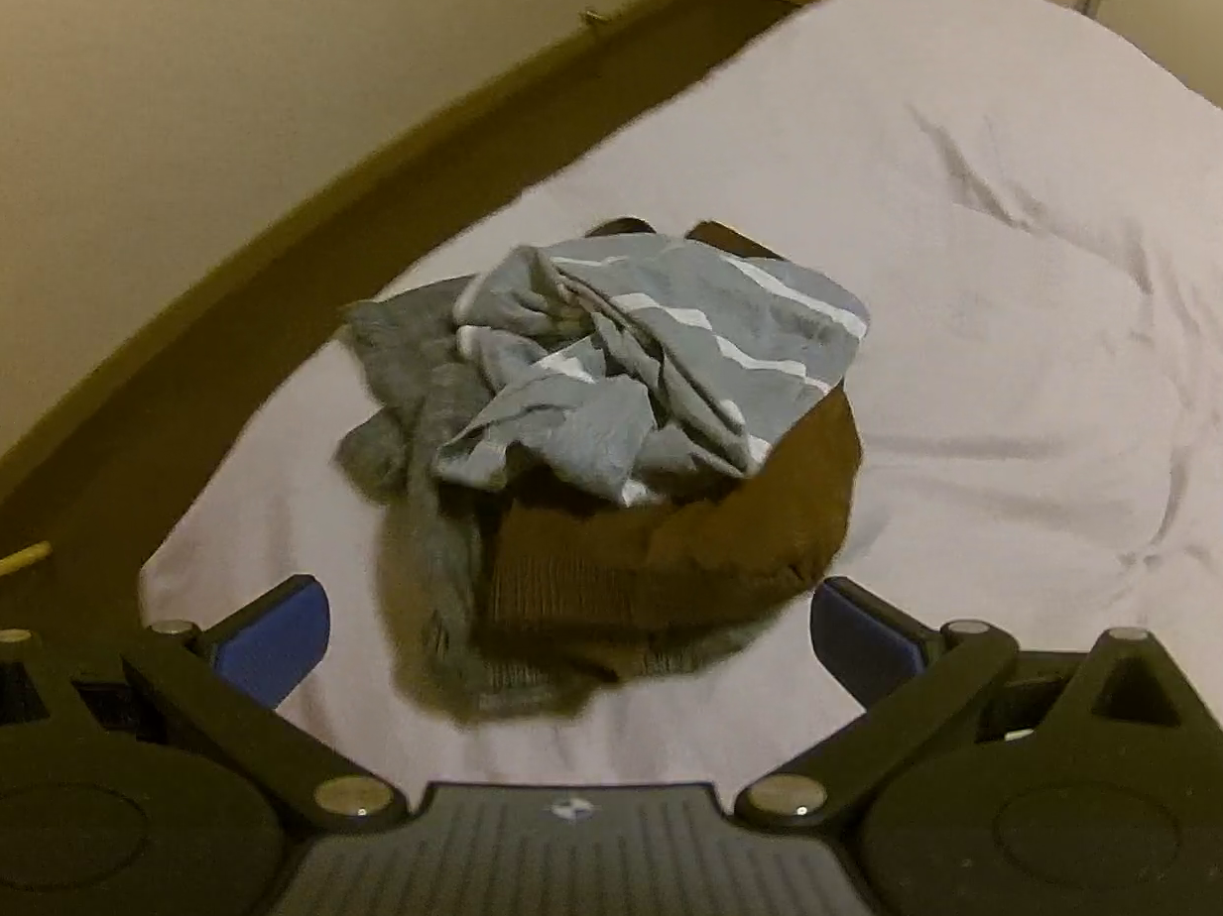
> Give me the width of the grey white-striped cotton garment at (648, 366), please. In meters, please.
0.188 meters.
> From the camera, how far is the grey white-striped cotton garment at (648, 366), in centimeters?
32.4 centimeters.
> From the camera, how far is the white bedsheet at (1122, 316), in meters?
0.497 meters.
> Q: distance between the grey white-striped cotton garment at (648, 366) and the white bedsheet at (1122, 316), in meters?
0.466 meters.
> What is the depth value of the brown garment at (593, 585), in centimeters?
28.1 centimeters.
